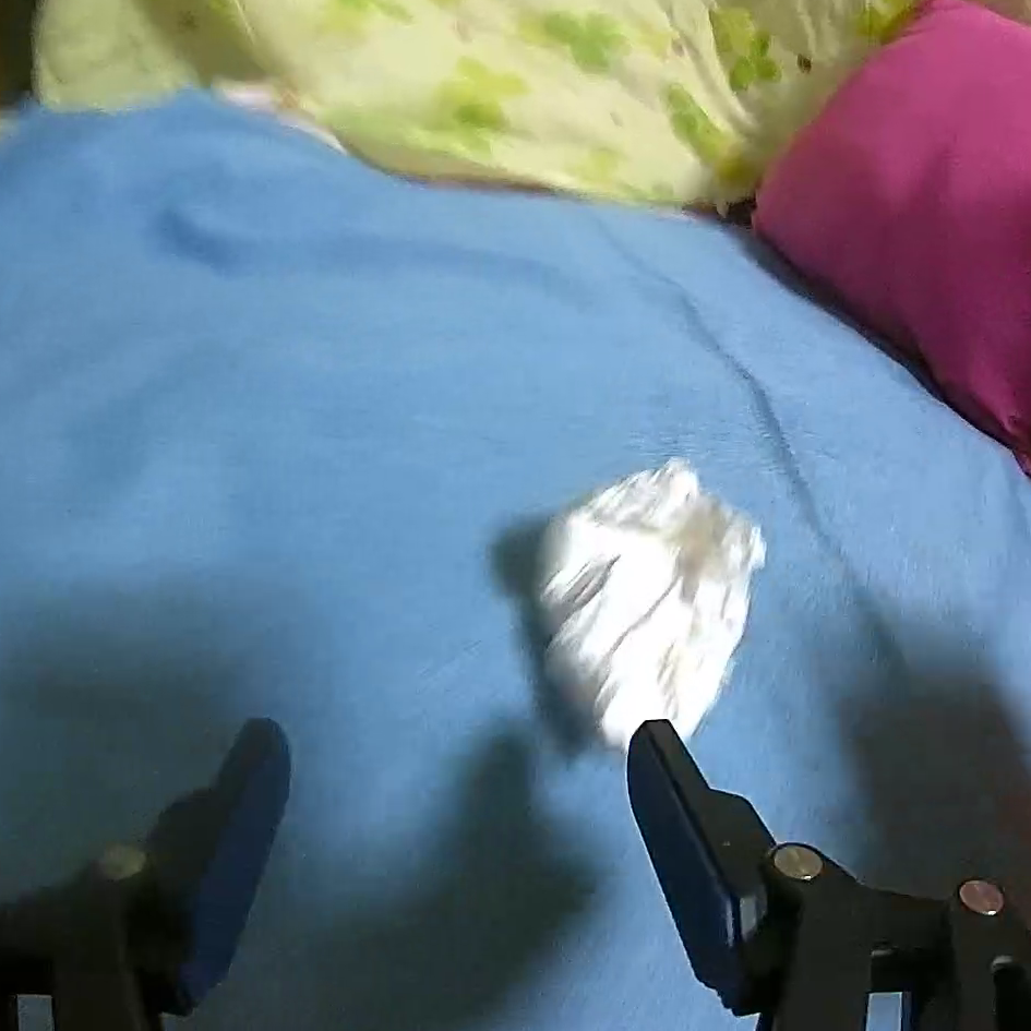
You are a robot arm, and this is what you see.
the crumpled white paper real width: 6.0 centimetres.
